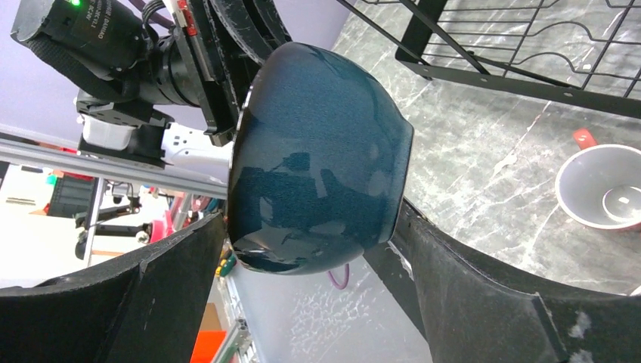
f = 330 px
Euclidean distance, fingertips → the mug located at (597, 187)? Right now, the mug located at (597, 187) is 30.7 cm from the gripper tips.
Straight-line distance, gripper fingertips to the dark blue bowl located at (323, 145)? Measured from the fingertips, the dark blue bowl is 3.9 cm away.
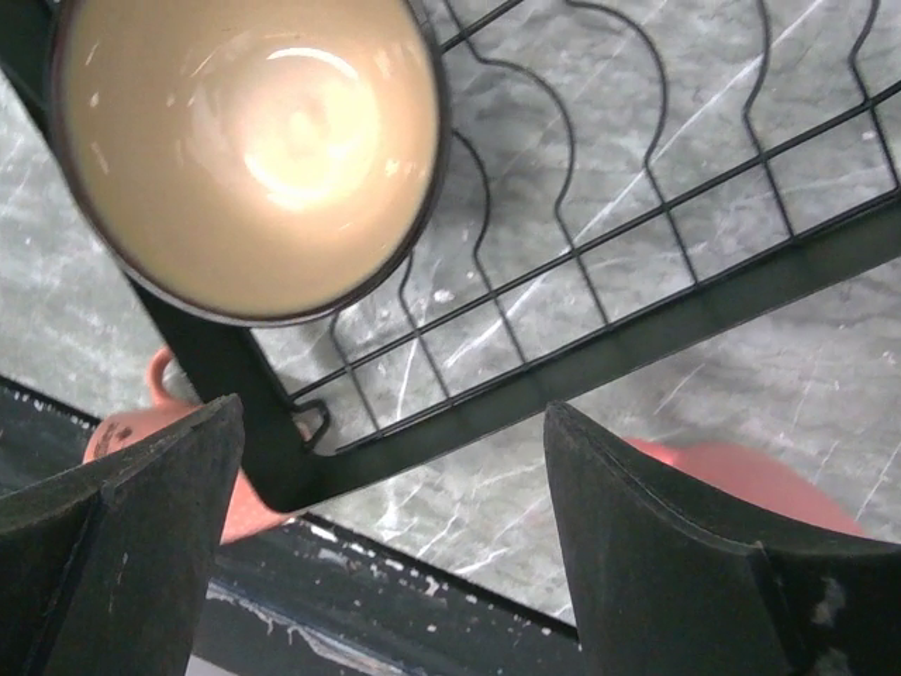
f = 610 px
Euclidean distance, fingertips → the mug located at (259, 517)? Right now, the mug located at (259, 517) is 13.8 cm from the gripper tips.
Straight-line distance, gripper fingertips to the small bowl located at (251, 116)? Measured from the fingertips, the small bowl is 13.6 cm away.
